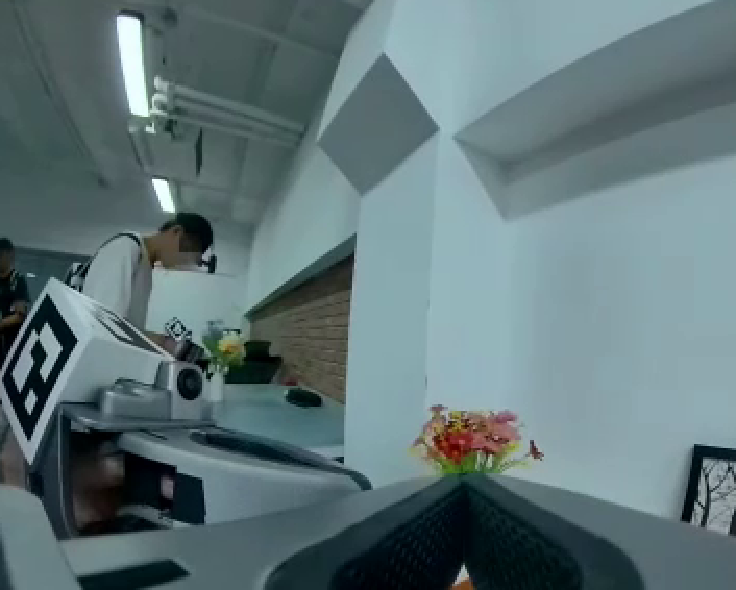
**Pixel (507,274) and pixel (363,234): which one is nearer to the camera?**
pixel (507,274)

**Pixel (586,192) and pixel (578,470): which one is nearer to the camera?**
pixel (578,470)

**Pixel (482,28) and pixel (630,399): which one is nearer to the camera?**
pixel (630,399)

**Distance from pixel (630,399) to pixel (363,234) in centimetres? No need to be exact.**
approx. 77 cm

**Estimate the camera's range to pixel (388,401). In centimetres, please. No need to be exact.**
approx. 66 cm

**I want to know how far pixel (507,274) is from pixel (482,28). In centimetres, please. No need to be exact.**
approx. 58 cm

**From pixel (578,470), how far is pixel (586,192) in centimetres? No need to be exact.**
approx. 52 cm

